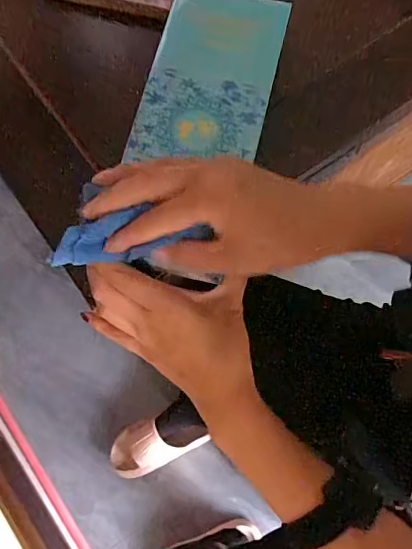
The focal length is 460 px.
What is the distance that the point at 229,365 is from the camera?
1.037 ft

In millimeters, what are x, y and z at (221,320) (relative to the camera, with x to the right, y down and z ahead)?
(10, 37, 322)

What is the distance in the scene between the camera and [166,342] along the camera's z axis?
31.9 cm

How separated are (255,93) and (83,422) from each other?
32.21 inches

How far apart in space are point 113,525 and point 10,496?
231mm

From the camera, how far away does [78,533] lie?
0.839 metres

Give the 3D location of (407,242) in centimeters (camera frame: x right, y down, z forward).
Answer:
(14.0, -1.8, 32.6)

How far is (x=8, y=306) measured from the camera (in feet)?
3.421

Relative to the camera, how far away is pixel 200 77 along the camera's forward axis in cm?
37.4

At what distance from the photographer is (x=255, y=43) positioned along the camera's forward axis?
15.18 inches

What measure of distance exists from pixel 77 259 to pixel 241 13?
0.802 ft

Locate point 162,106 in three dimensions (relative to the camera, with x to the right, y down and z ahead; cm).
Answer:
(-3.3, -12.0, 36.5)

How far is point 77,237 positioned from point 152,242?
0.053m

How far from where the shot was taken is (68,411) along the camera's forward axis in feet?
3.169

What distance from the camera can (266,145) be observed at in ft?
2.340

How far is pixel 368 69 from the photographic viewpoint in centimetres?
66.2

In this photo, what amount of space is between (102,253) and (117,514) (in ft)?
2.596

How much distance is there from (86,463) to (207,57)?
839 millimetres
